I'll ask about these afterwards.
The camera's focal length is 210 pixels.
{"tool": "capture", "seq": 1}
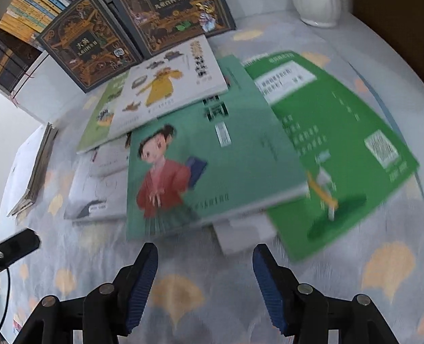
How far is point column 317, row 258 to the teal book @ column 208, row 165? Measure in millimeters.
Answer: 115 mm
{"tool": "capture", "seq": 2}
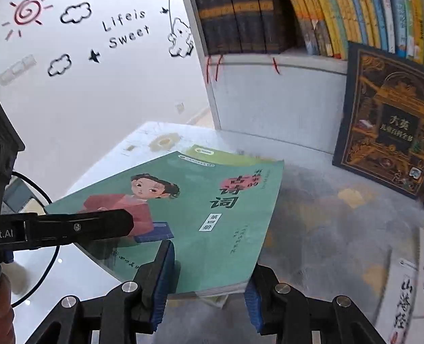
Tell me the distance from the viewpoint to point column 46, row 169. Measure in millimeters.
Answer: 1051 mm
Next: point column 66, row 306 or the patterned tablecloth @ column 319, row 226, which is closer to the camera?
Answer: point column 66, row 306
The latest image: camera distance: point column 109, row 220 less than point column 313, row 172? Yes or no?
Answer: yes
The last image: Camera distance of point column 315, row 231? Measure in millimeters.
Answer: 255 mm
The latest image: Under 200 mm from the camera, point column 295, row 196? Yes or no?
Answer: no
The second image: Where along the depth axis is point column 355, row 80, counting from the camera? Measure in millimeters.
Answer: 242 mm
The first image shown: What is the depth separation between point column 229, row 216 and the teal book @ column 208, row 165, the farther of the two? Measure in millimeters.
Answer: 25 mm
